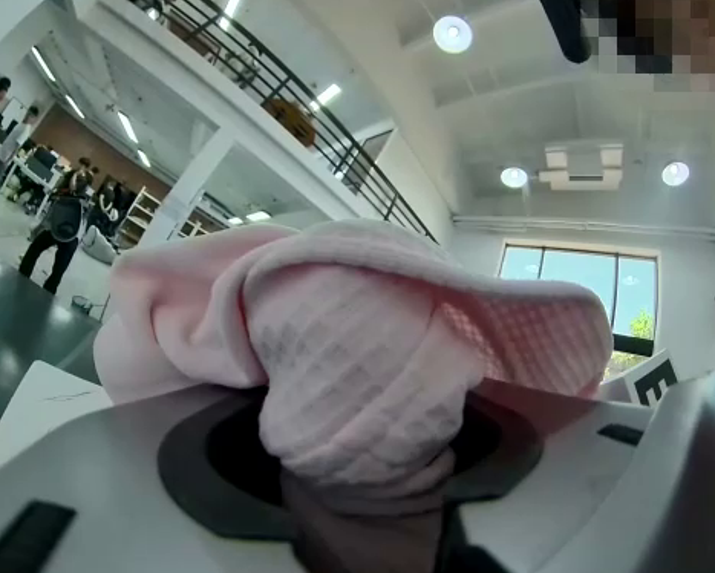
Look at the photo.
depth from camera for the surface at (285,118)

About 107.1 inches.

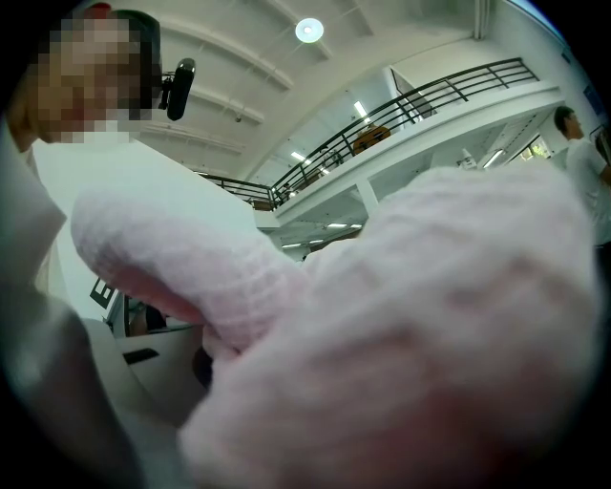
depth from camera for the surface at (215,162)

About 197.8 inches.

